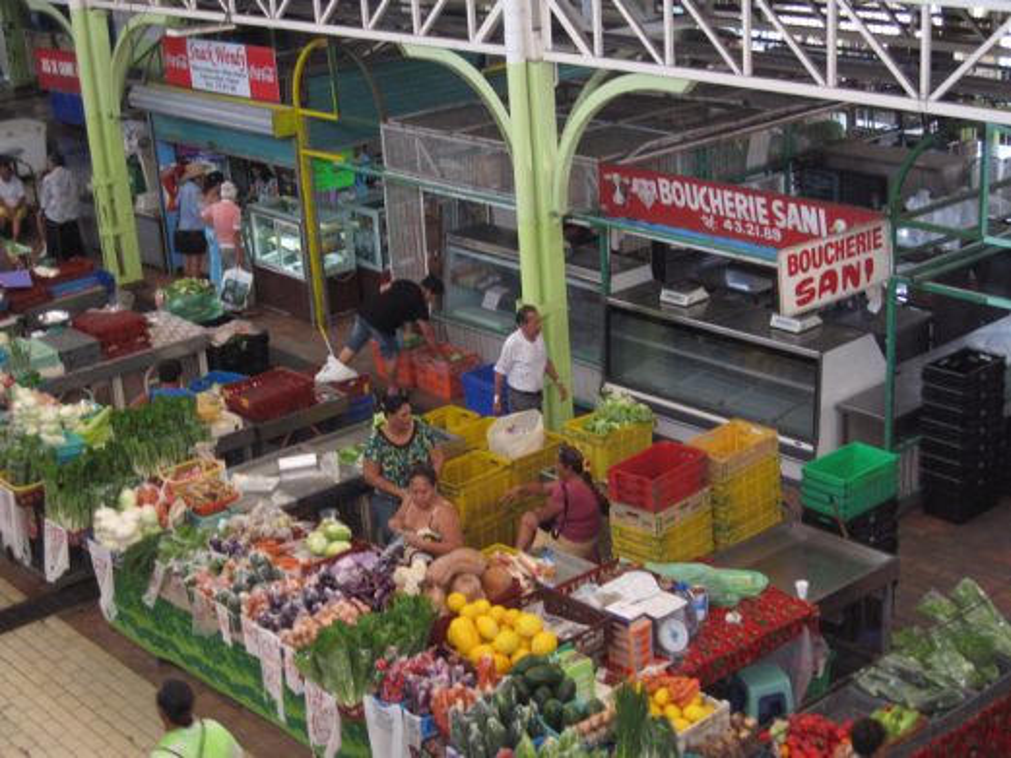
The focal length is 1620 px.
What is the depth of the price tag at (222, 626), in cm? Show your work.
Opposite edges: (220, 603), (227, 645)
Physical size: about 26.9 cm
Apparent size = sqrt((227 - 220)^2 + (645 - 603)^2) = 43 px
Depth = focal length * physical size / apparent size = 1620 * 26.9 / 43 = 1013.4 cm
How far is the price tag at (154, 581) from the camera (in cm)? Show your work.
Opposite edges: (164, 563), (147, 607)
Physical size: about 31.7 cm
Apparent size = sqrt((164 - 147)^2 + (607 - 563)^2) = 47 px
Depth = focal length * physical size / apparent size = 1620 * 31.7 / 47 = 1092.6 cm
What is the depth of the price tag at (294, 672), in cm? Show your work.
Opposite edges: (285, 644), (298, 695)
Physical size: about 30.9 cm
Apparent size = sqrt((298 - 285)^2 + (695 - 644)^2) = 53 px
Depth = focal length * physical size / apparent size = 1620 * 30.9 / 53 = 944.5 cm
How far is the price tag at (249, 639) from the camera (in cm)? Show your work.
Opposite edges: (242, 614), (258, 658)
Physical size: about 29.0 cm
Apparent size = sqrt((258 - 242)^2 + (658 - 614)^2) = 47 px
Depth = focal length * physical size / apparent size = 1620 * 29.0 / 47 = 999.6 cm
